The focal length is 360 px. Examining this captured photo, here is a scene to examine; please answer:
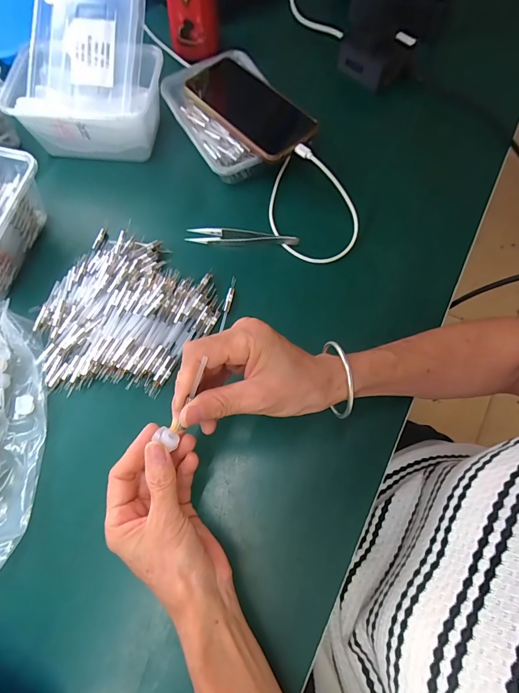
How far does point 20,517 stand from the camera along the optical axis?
0.958 ft

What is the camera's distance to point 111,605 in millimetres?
275

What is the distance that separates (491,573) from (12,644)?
1.166 feet

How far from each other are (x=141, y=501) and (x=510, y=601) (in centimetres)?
24.2

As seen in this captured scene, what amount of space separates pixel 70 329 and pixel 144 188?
0.753 feet

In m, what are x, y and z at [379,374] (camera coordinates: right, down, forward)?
(0.092, 0.025, 0.284)

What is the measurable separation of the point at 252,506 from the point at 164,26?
0.715 metres

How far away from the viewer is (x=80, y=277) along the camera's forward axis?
1.281 feet

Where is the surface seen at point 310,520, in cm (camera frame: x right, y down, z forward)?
(4.5, 15.6, 30.0)

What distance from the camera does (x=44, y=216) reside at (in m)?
0.445

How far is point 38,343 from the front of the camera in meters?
0.353

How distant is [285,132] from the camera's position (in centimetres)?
68.4

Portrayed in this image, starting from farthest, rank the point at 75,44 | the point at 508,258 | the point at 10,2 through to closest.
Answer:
1. the point at 508,258
2. the point at 10,2
3. the point at 75,44

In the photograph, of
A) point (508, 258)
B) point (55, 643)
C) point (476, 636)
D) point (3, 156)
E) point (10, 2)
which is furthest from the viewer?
point (508, 258)

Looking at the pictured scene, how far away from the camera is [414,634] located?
212 mm

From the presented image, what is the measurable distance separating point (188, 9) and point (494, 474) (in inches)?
24.80

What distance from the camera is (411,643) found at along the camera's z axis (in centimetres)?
21.1

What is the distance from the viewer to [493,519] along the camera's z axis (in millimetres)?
228

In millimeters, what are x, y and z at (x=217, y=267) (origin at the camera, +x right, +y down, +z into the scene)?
(-49, -83, 420)

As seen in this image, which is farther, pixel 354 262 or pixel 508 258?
pixel 508 258

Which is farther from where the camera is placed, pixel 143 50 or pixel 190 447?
pixel 143 50

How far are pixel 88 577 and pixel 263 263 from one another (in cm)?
35.9

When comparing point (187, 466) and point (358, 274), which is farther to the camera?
point (358, 274)
